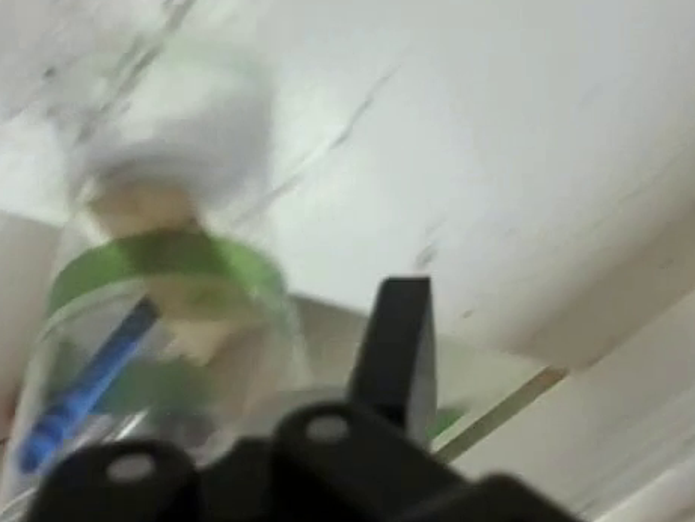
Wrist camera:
Q: How far does the camera sit from the cup at (159,344)?
A. 62 millimeters
B. 286 millimeters
C. 172 millimeters
D. 103 millimeters
A: B
Q: distance camera the spot at (23,32)
A. 733 millimeters
B. 448 millimeters
C. 167 millimeters
D. 274 millimeters
A: D
Q: Judging from the image, how far is the cup at (159,344) from the spot at (563,42)?
A. 132 millimeters
B. 60 millimeters
A: A
Q: depth from camera for the spot at (225,180)
A. 108 millimeters
B. 327 millimeters
C. 188 millimeters
A: B
Q: Give me the depth of the spot at (62,506).
A. 109 millimeters
B. 163 millimeters
C. 242 millimeters
D. 74 millimeters
A: A
Q: How much extra distance from the camera does the spot at (52,233) have compared with the spot at (95,237)?
A. 237 millimeters
B. 352 millimeters
A: B
Q: How far off is the spot at (225,180) from the spot at (52,233)?
A. 235 millimeters
B. 366 millimeters
C. 97 millimeters
D. 151 millimeters
A: B
Q: I need to know if the spot at (311,59) is closer than 100 millimeters to the camera.
A. No
B. Yes
A: A
